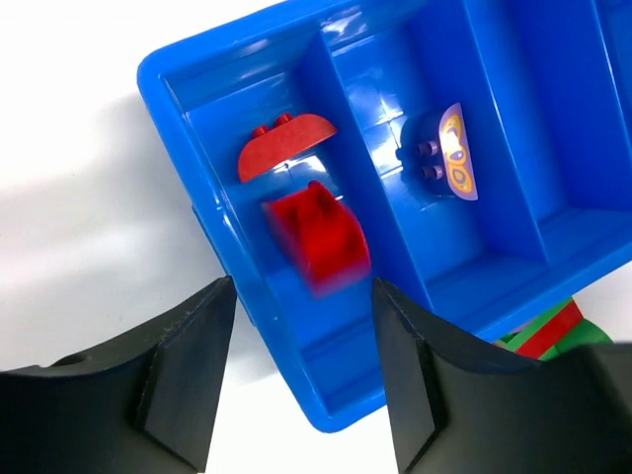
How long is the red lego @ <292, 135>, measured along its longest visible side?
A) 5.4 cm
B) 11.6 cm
A
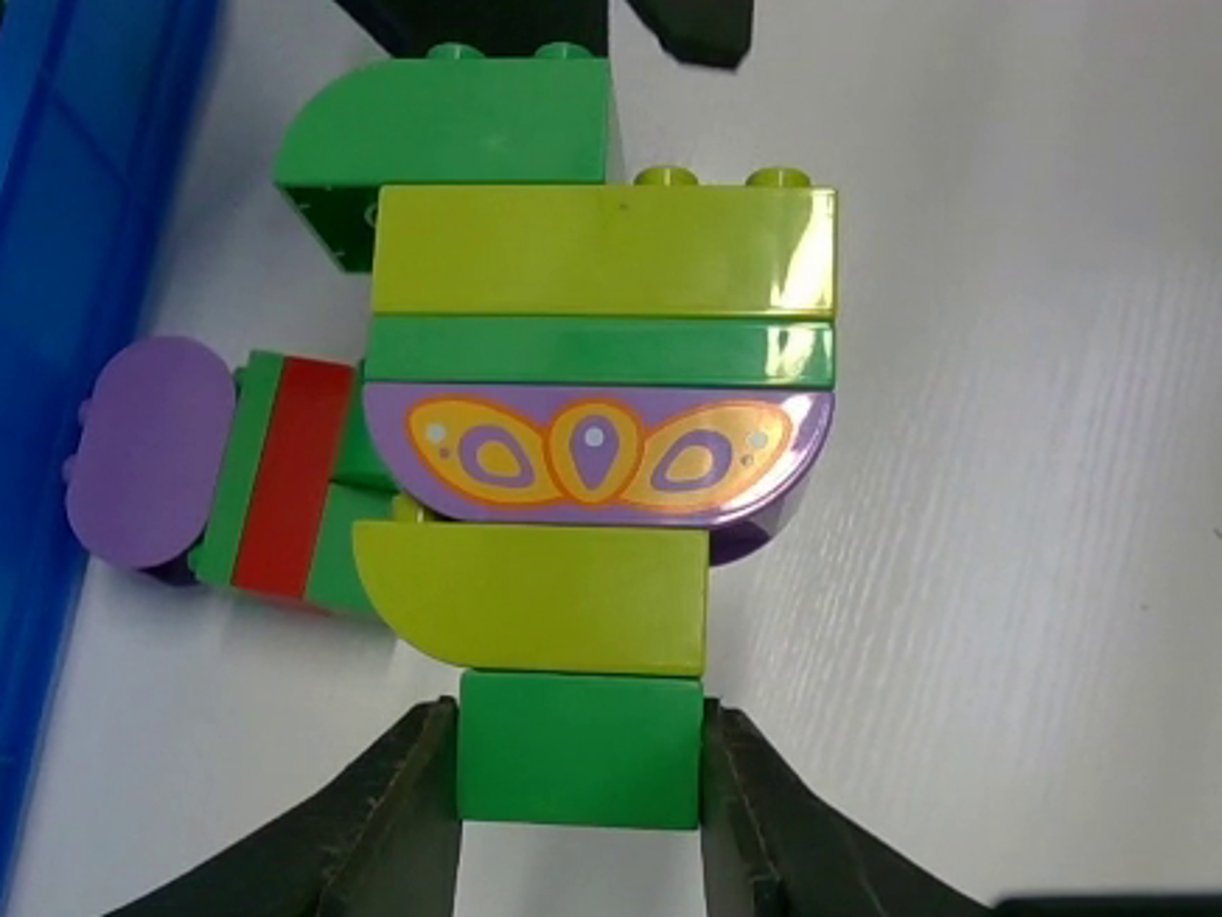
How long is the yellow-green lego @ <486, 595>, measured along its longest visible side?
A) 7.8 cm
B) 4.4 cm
B
